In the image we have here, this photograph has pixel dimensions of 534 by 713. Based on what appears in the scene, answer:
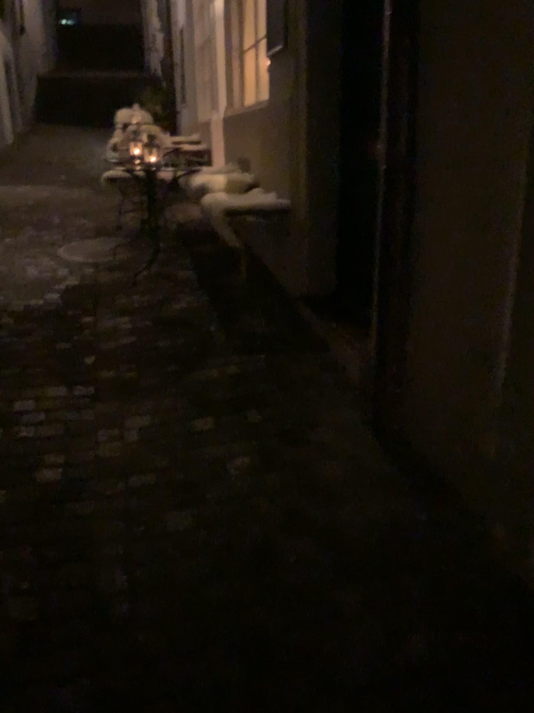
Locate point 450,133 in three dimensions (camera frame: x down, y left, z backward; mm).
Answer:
(-621, -535, -1735)

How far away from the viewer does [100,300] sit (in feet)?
12.5

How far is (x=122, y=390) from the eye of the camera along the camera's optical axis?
2.71 metres

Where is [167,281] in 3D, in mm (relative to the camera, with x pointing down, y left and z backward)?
(-460, 677, -4102)

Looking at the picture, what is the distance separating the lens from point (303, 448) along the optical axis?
2236 millimetres

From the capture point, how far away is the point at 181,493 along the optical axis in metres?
2.03

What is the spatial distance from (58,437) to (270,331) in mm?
1282

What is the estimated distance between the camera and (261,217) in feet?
12.9

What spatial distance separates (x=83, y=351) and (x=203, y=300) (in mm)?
884

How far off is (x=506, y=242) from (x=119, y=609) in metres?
1.39

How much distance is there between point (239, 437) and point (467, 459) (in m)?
0.86

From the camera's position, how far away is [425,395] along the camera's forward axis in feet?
6.77

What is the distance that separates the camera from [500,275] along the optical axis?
1.56 metres

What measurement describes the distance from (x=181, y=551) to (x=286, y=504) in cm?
38

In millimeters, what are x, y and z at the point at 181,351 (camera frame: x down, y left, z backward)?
(12, 435, -3066)

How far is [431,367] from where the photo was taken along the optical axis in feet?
6.55

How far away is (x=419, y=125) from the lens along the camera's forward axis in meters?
1.91
